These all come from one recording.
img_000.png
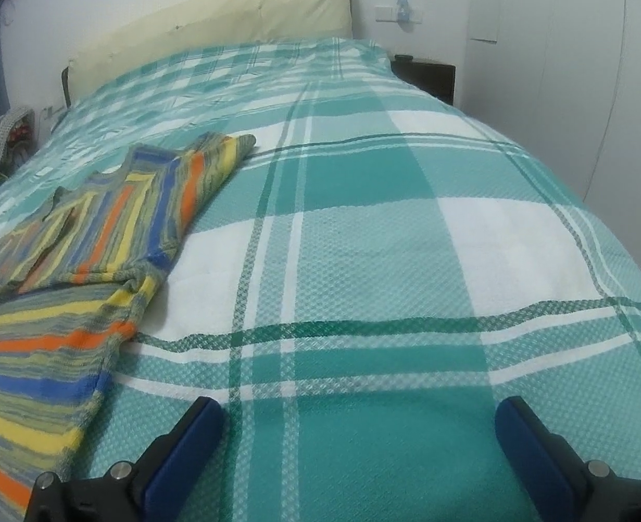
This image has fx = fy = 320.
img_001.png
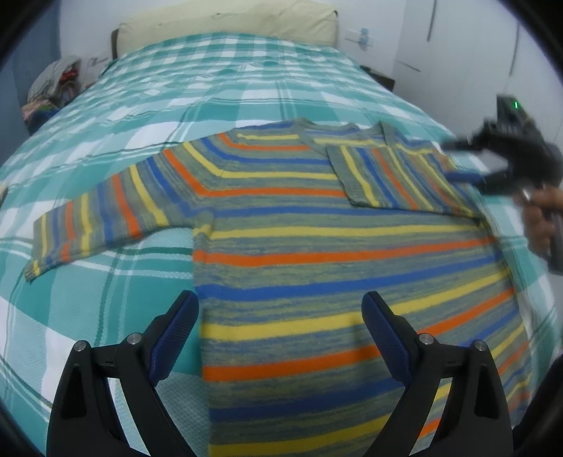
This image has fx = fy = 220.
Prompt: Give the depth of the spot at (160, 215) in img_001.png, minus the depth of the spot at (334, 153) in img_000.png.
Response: -4.5cm

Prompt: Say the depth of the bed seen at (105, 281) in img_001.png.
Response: 13.9cm

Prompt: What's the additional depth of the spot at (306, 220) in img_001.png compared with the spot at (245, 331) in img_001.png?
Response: 6.5cm

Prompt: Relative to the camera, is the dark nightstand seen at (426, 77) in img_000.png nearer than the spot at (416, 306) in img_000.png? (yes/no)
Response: No

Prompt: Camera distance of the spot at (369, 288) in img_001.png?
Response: 15.2cm

